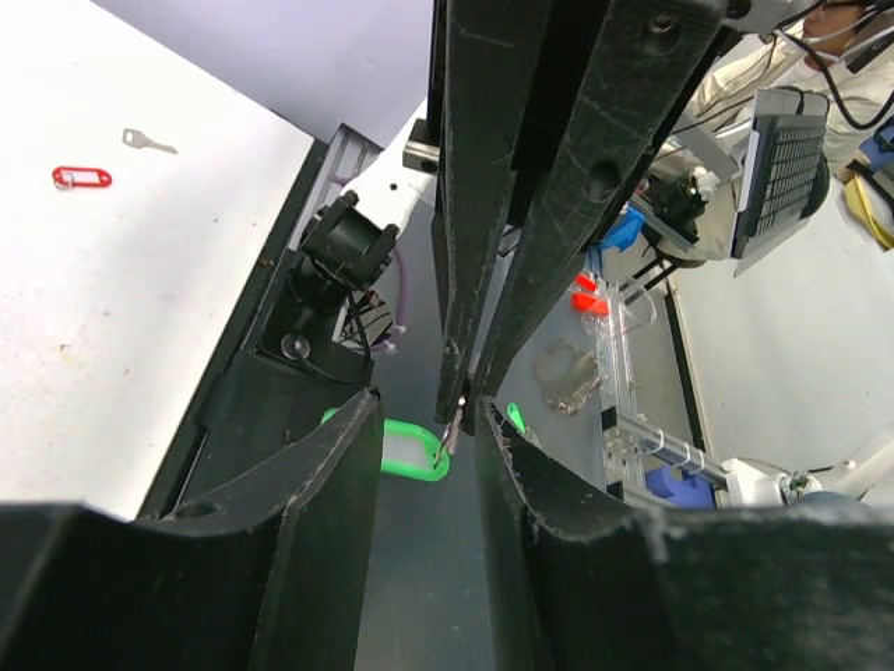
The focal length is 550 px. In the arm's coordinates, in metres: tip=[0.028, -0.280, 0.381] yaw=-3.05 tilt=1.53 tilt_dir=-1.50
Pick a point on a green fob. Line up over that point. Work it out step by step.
Green fob: at (415, 457)
Going straight down, the gripper lands at: (149, 610)
Error right in the image ≈ 0.015 m
Error up in the image ≈ -0.001 m
Image right, in the arm's axes = (cos(yaw), sin(yaw)) = (cos(-3.05), sin(-3.05)) = (-0.996, -0.091)
Image up, in the arm's axes = (-sin(yaw), cos(yaw)) = (0.091, -0.996)
Move = error right · image right + error up · image up = 0.015 · (-0.996, -0.091) + (-0.001) · (0.091, -0.996) = (-0.015, 0.000) m
Goal = tip + move = (0.028, -0.280) + (-0.015, 0.000) = (0.013, -0.280) m
Length of the move = √((-0.015)² + 0.000²) = 0.015 m
Lined up already (within 0.02 m)? 0.015 < 0.02, so yes
